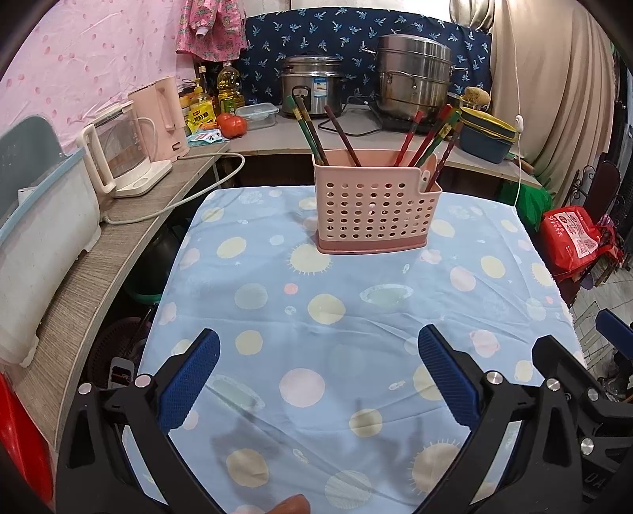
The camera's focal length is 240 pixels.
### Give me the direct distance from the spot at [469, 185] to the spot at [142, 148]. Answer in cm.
103.3 cm.

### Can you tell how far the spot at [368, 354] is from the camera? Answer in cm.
26.1 cm.

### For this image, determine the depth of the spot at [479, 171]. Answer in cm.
58.6 cm.

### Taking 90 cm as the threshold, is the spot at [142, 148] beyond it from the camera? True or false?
False.

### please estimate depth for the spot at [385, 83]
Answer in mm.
654 mm.

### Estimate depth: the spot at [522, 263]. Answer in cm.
34.1 cm.

